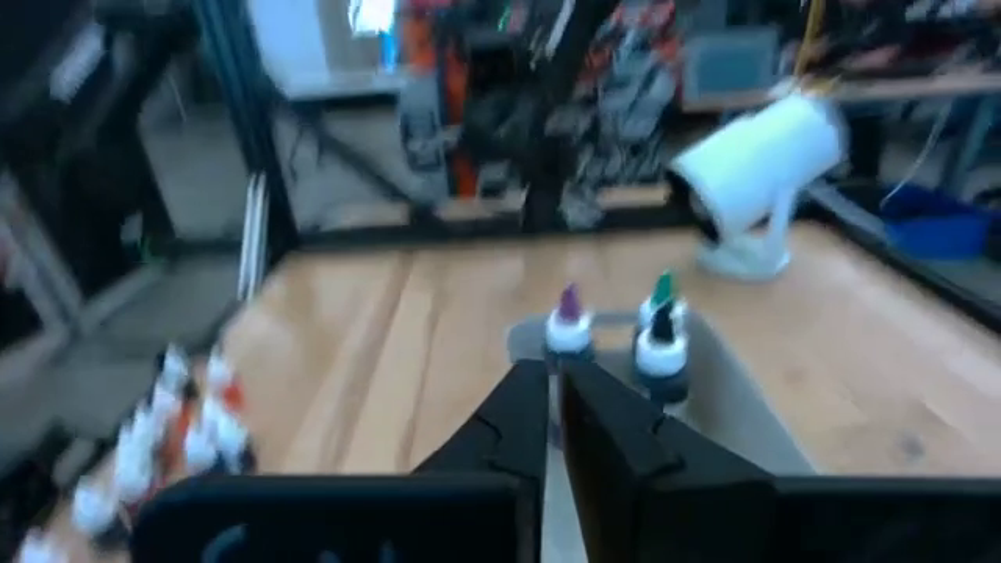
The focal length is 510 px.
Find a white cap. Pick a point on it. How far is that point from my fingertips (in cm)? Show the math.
Where the fingertips would meet: pixel (552, 370), depth ~ 10.9 cm
White cap: pixel (96, 507), depth ~ 29.4 cm
Ahead = object depth - fingertip depth = 29.4 - 10.9 = 18.5 cm
Right of the fingertips ~ -24.9 cm
Down from the fingertips ~ 11.2 cm
Straight-line distance = sqrt(ahead**2 + right**2 + down**2) = sqrt(18.5**2 + (-24.9)**2 + 11.2**2) = 33.0 cm
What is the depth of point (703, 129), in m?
2.16
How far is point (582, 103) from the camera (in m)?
0.48
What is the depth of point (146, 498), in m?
0.32
